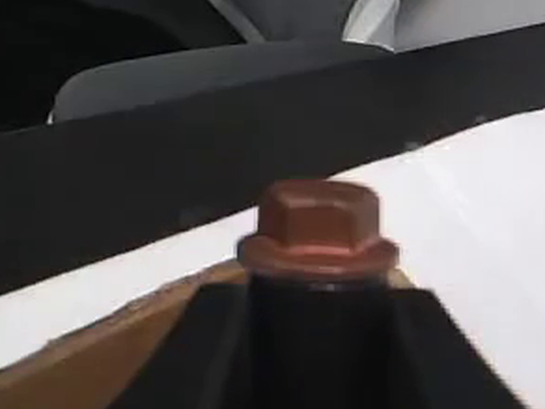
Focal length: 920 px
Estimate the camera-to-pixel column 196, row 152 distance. 33.6 cm
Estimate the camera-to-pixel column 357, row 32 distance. 68.5 cm
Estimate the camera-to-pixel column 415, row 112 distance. 39.4 cm
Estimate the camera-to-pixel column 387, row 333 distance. 11.1 cm
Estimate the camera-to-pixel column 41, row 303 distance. 27.0 cm
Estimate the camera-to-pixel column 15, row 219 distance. 29.0 cm
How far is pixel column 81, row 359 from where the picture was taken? 22.3 cm
